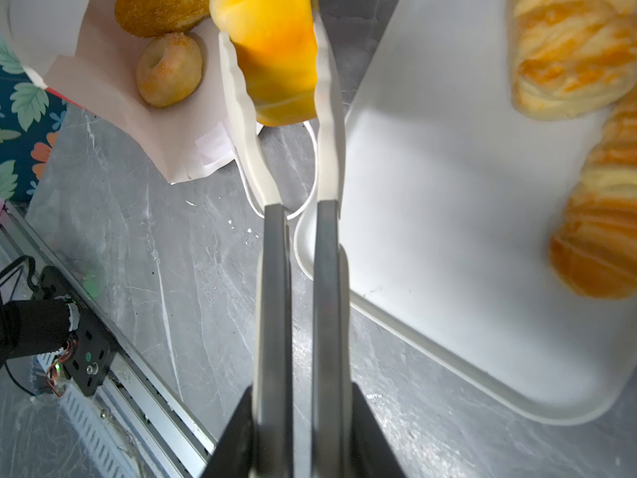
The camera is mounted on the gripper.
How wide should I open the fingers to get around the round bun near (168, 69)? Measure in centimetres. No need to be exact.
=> 8 cm or so.
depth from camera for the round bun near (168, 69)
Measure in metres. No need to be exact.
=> It's roughly 0.31 m from the lens.
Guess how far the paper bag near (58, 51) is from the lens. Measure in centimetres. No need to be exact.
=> Depth: 21 cm.
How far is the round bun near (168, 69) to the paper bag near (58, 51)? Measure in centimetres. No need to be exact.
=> Best guess: 12 cm.
